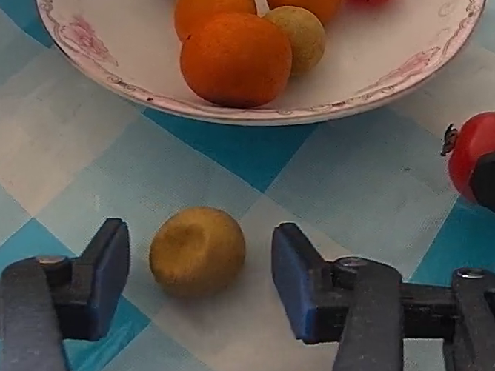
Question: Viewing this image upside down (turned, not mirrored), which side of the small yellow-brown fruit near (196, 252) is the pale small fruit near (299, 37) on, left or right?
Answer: left

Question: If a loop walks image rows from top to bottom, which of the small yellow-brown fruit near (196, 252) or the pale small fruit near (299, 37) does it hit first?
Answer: the pale small fruit

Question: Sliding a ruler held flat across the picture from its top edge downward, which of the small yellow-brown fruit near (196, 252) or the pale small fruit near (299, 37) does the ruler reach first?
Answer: the pale small fruit

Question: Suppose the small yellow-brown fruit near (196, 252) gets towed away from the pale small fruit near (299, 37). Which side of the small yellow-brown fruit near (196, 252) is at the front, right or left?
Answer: left

